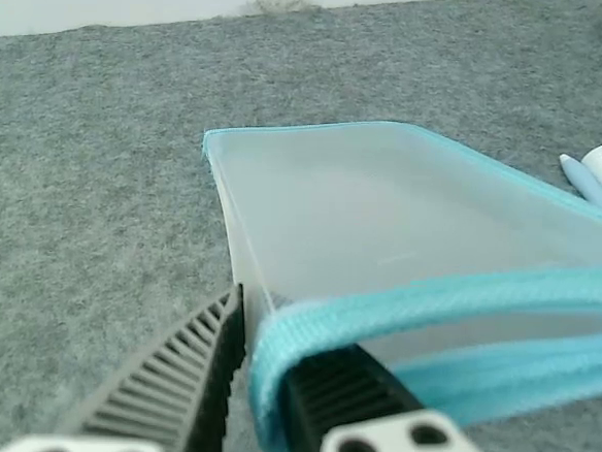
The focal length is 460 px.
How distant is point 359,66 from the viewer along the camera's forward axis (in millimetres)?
338

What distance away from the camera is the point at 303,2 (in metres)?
0.391

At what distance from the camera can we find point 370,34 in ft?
1.194

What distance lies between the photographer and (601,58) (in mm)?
361

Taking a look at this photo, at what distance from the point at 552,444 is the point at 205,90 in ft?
0.898

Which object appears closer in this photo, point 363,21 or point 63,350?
point 63,350

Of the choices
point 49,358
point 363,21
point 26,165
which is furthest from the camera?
point 363,21

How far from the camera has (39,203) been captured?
0.250 m

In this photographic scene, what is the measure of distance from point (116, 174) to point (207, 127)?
0.206 ft

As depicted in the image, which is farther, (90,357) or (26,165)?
(26,165)

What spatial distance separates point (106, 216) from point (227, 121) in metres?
0.097

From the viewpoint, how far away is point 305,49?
1.151 feet

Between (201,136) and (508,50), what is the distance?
9.89 inches

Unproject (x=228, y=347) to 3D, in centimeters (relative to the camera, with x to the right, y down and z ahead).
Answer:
(-1.7, 2.8, 10.9)

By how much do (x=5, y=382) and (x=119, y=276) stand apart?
62 millimetres

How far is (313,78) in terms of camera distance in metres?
0.329

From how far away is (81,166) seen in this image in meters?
0.269

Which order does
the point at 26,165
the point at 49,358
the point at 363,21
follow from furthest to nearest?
the point at 363,21, the point at 26,165, the point at 49,358

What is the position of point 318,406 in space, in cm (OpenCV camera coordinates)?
(0.3, 3.3, 8.5)

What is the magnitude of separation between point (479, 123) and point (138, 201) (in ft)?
0.732

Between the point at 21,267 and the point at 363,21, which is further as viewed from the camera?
the point at 363,21

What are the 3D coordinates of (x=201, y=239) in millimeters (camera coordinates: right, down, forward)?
(-51, 7, 238)

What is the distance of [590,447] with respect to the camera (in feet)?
0.595
